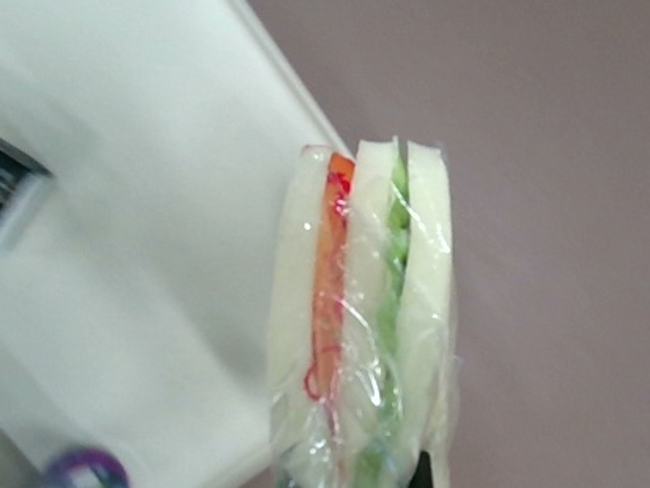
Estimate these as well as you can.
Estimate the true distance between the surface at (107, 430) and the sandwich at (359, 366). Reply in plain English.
The 3D distance between the surface at (107, 430) and the sandwich at (359, 366) comes to 270mm.
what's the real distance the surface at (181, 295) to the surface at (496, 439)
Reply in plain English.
The direct distance between the surface at (181, 295) and the surface at (496, 439) works out to 205mm.
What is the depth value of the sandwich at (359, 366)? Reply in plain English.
The camera is separated from the sandwich at (359, 366) by 136mm.
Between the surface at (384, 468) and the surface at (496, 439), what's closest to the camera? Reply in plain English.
Out of the surface at (384, 468) and the surface at (496, 439), closest to the camera is the surface at (384, 468).
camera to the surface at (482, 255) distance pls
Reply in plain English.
The camera is separated from the surface at (482, 255) by 348mm.
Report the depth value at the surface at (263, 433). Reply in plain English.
From where the picture was taken, the surface at (263, 433) is about 357mm away.
